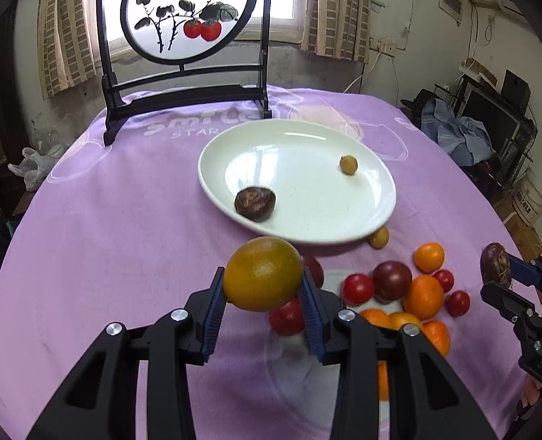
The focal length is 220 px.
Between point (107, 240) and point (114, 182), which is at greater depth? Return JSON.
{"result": "point (114, 182)"}

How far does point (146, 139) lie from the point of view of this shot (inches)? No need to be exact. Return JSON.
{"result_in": 13}

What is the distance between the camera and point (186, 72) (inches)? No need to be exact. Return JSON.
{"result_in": 14}

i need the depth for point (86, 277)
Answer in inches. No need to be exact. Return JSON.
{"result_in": 7}

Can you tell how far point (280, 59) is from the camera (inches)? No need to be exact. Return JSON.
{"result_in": 34}

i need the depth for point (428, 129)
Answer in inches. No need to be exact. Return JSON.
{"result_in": 33}

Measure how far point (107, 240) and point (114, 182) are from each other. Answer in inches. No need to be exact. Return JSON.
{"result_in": 4}

